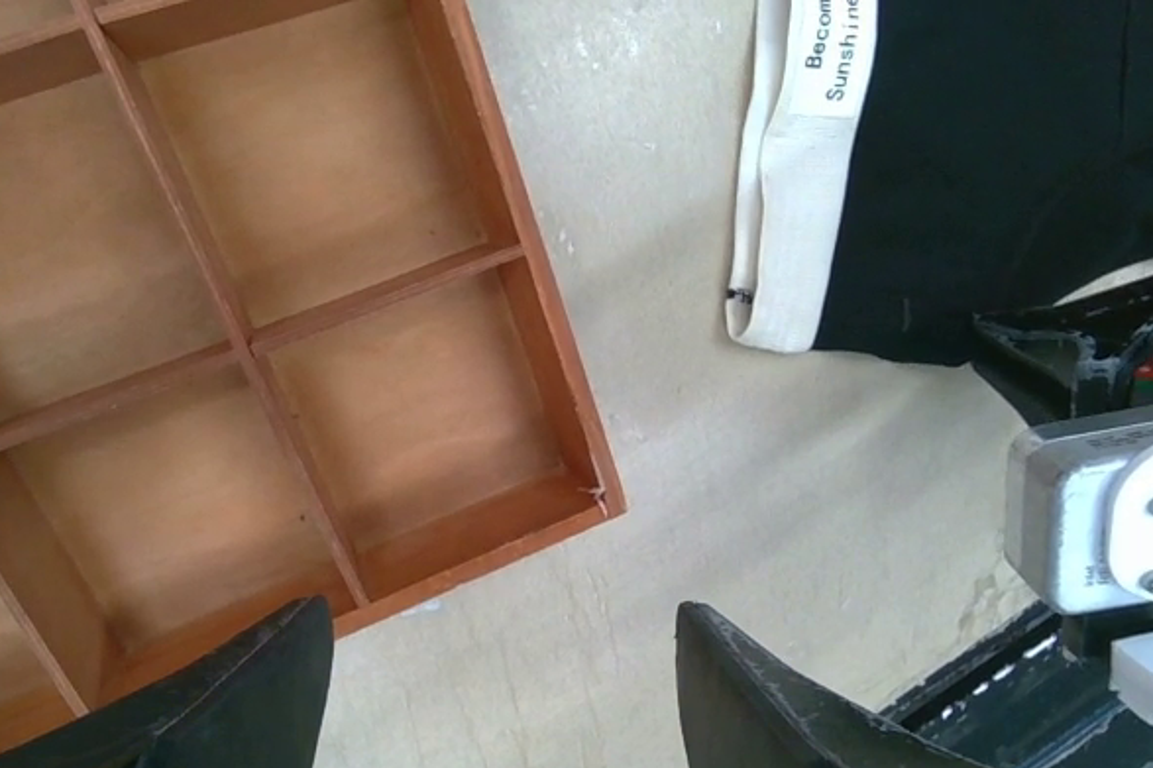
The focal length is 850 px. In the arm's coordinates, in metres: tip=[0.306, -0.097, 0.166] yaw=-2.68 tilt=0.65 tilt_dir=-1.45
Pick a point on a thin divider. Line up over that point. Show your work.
Thin divider: pixel (118, 63)
Spot straight below the gripper: (408, 443)
Gap right in the image ~ -0.072 m
Gap up in the image ~ 0.106 m
Image right, in the arm's axes = (cos(yaw), sin(yaw)) = (cos(-2.68), sin(-2.68)) = (-0.895, -0.445)
Image up, in the arm's axes = (-sin(yaw), cos(yaw)) = (0.445, -0.895)
Move = gap right * image right + gap up * image up = -0.072 * (-0.895, -0.445) + 0.106 * (0.445, -0.895) = (0.112, -0.063) m
Goal = tip + move = (0.306, -0.097) + (0.112, -0.063) = (0.418, -0.160) m
Length of the move = sqrt(0.112**2 + (-0.063)**2) = 0.129 m
Lined up to begin with (within 0.02 m)? 0.129 >= 0.02, so no
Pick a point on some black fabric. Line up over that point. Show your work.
Black fabric: pixel (1061, 116)
Spot straight below the gripper: (408, 443)
Gap right in the image ~ 0.256 m
Gap up in the image ~ 0.121 m
Image right, in the arm's axes = (cos(yaw), sin(yaw)) = (cos(-2.68), sin(-2.68)) = (-0.895, -0.445)
Image up, in the arm's axes = (-sin(yaw), cos(yaw)) = (0.445, -0.895)
Move = gap right * image right + gap up * image up = 0.256 * (-0.895, -0.445) + 0.121 * (0.445, -0.895) = (-0.175, -0.222) m
Goal = tip + move = (0.306, -0.097) + (-0.175, -0.222) = (0.131, -0.319) m
Length of the move = sqrt((-0.175)**2 + (-0.222)**2) = 0.283 m
Lined up to begin with (within 0.02 m)? 0.283 >= 0.02, so no
